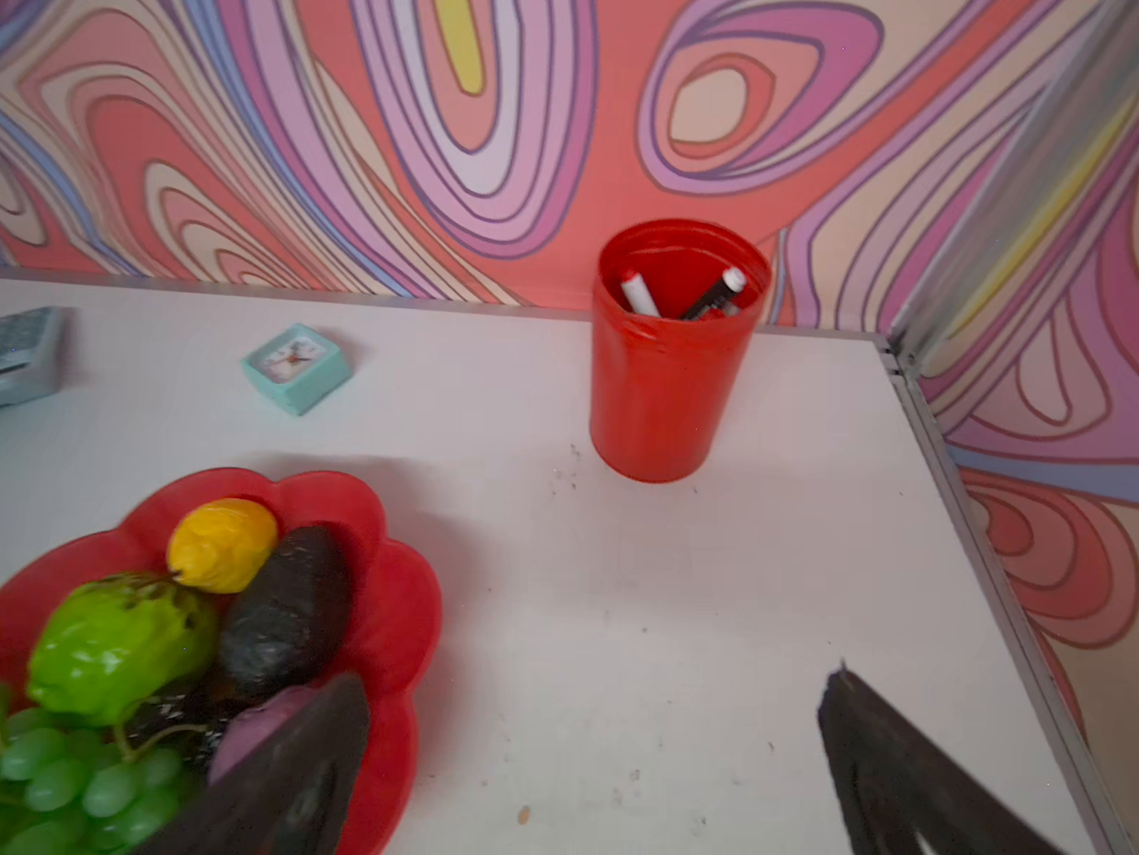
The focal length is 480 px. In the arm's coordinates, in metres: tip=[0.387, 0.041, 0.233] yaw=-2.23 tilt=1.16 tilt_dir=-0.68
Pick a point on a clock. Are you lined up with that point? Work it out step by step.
Clock: at (296, 366)
Where the gripper would land if it went straight down: (573, 794)
Offset right in the picture ≈ -0.236 m
Offset up in the picture ≈ 0.269 m
Picture right, in the arm's axes = (cos(yaw), sin(yaw)) = (cos(-2.23), sin(-2.23)) = (-0.612, -0.790)
Picture up, in the arm's axes = (-sin(yaw), cos(yaw)) = (0.790, -0.612)
Move = offset right × picture right + offset up × picture up = -0.236 × (-0.612, -0.790) + 0.269 × (0.790, -0.612) = (0.357, 0.022) m
New position = tip + move = (0.387, 0.041) + (0.357, 0.022) = (0.744, 0.063) m
Length of the move = √(0.357² + 0.022²) = 0.358 m
Lined up (within 0.02 m)? 0.358 ≥ 0.02, so no
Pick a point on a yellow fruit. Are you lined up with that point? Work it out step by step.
Yellow fruit: at (225, 536)
Where the gripper would land if it went straight down: (573, 794)
Offset right in the picture ≈ -0.205 m
Offset up in the picture ≈ 0.111 m
Picture right, in the arm's axes = (cos(yaw), sin(yaw)) = (cos(-2.23), sin(-2.23)) = (-0.612, -0.790)
Picture up, in the arm's axes = (-sin(yaw), cos(yaw)) = (0.790, -0.612)
Move = offset right × picture right + offset up × picture up = -0.205 × (-0.612, -0.790) + 0.111 × (0.790, -0.612) = (0.213, 0.094) m
New position = tip + move = (0.387, 0.041) + (0.213, 0.094) = (0.600, 0.135) m
Length of the move = √(0.213² + 0.094²) = 0.233 m
Lined up (within 0.02 m)? 0.233 ≥ 0.02, so no
